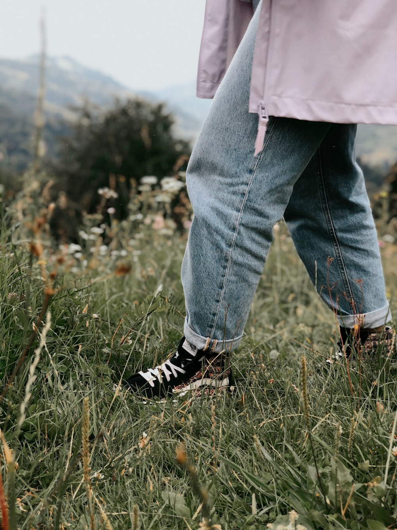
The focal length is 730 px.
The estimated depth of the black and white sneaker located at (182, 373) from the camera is 1.81 m.
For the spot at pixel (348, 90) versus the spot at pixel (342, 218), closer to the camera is the spot at pixel (348, 90).
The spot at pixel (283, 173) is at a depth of 1.69 m.
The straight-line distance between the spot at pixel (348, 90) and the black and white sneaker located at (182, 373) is 0.78 m.
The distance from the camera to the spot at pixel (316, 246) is 1.96 m.
